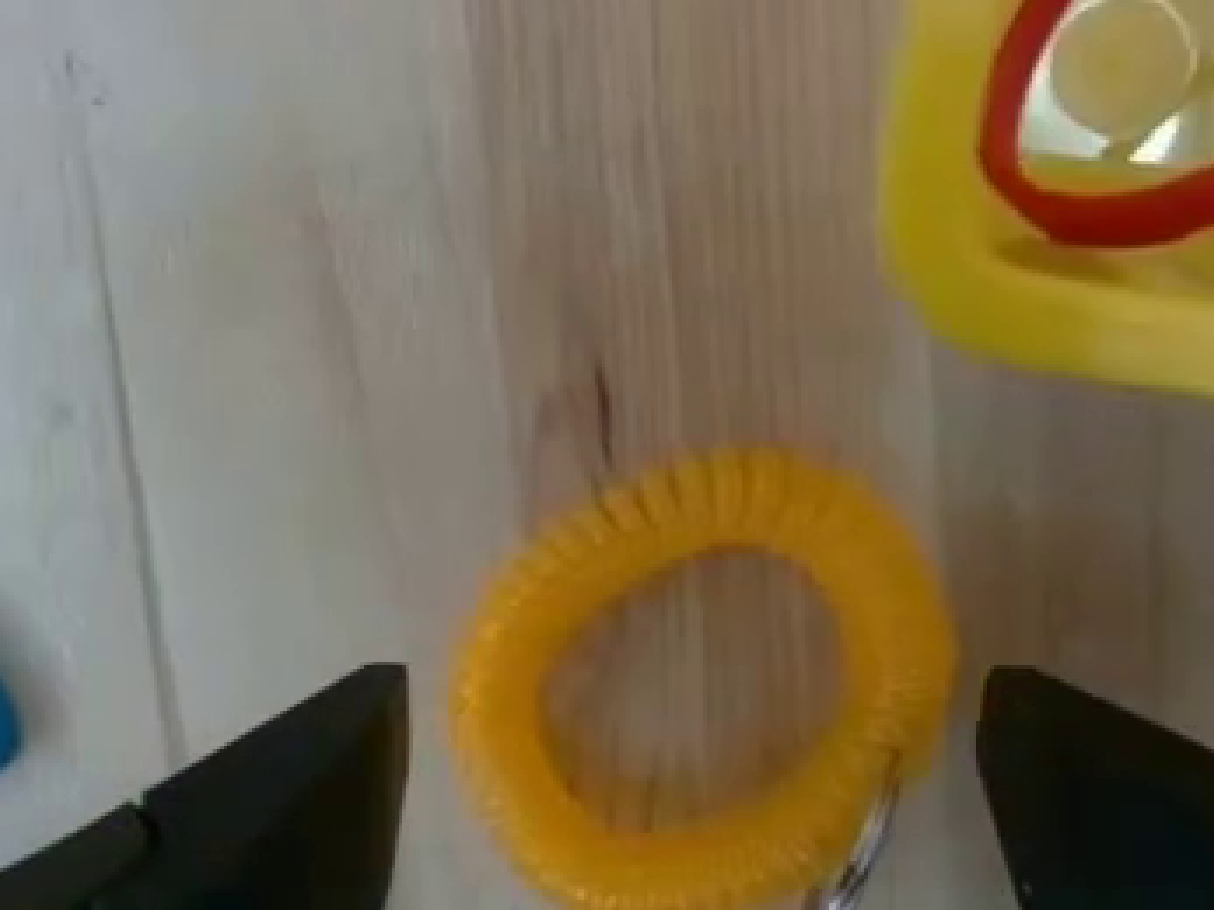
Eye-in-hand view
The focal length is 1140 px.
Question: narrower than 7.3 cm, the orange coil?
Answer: Yes

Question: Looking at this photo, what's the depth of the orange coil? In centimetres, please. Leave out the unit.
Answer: 12.2

